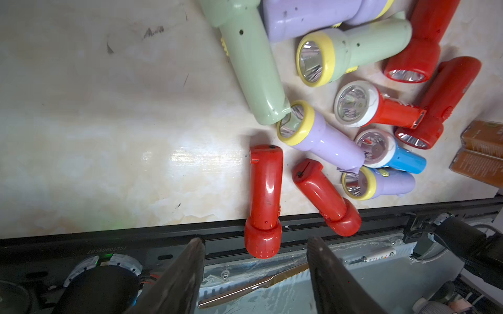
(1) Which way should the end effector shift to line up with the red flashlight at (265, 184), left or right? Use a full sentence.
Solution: For alignment with the red flashlight at (265, 184), the direction of travel is right.
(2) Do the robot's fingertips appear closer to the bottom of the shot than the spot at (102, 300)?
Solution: No.
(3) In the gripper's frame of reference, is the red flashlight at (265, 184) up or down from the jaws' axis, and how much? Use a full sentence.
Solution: The TCP, moving up or down in the tool frame to center on the red flashlight at (265, 184), needs to go 2.6 centimeters down.
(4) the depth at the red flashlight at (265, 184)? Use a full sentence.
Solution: The camera sees the red flashlight at (265, 184) at a depth of 18.6 centimeters.
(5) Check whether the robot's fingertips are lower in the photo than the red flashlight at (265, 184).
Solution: Yes.
